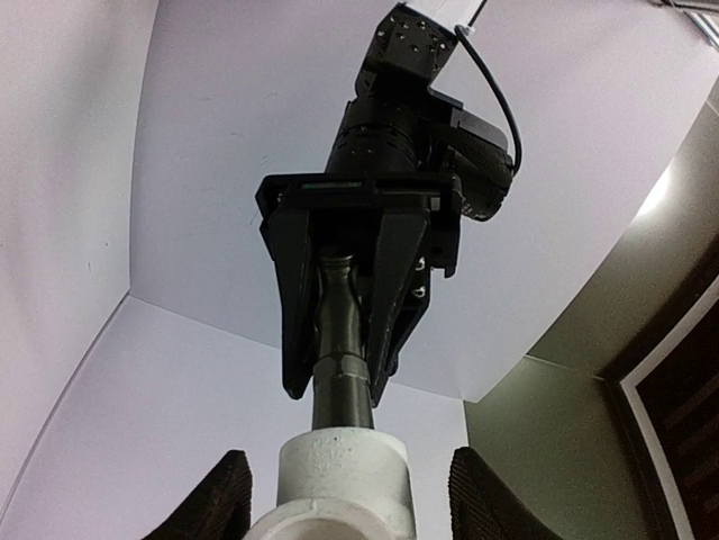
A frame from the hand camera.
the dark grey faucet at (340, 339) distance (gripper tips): 51 millimetres
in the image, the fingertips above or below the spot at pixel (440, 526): above
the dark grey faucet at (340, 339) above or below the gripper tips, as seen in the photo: above
